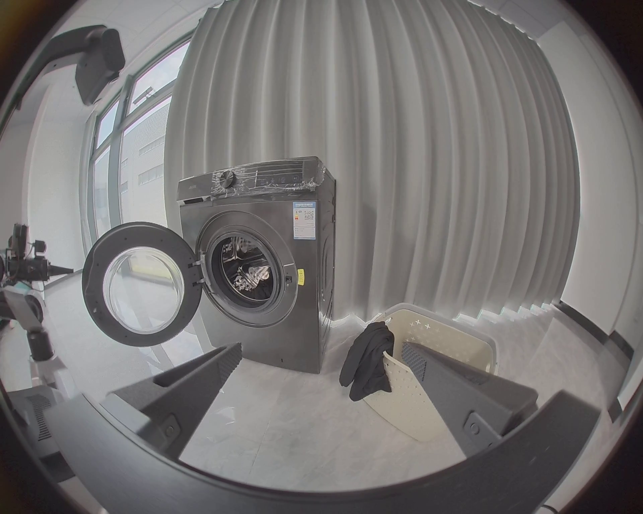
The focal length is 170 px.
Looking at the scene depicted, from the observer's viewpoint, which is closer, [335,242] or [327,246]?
[327,246]

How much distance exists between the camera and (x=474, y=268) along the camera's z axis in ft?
2.816

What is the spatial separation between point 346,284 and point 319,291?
18.52 inches

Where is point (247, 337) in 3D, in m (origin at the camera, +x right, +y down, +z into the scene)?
(-0.322, 0.351, 0.679)

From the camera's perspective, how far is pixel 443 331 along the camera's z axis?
502 mm

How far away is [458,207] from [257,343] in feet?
3.978

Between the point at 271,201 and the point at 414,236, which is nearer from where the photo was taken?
the point at 271,201

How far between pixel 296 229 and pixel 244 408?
699 millimetres

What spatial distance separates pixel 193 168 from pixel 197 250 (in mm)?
711

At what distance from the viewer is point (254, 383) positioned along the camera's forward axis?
2.019ft

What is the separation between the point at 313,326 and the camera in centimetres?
59.1

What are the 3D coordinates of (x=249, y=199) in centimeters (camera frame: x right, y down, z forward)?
(-22.8, -17.9, 50.5)

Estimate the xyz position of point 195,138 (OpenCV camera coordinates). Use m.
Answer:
(-0.829, -0.775, 0.836)

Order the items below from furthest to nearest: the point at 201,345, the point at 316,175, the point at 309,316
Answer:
1. the point at 201,345
2. the point at 309,316
3. the point at 316,175

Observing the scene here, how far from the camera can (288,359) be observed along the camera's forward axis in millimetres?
666

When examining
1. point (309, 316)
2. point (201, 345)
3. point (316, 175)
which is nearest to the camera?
point (316, 175)

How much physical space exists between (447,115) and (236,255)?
1.411 m

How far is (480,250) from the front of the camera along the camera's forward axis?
0.820 meters

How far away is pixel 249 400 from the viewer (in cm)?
53.7

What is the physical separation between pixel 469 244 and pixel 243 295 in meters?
1.232

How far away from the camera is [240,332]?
68.1 cm

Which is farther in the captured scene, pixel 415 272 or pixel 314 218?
pixel 415 272

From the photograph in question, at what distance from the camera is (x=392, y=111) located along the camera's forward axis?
0.698m
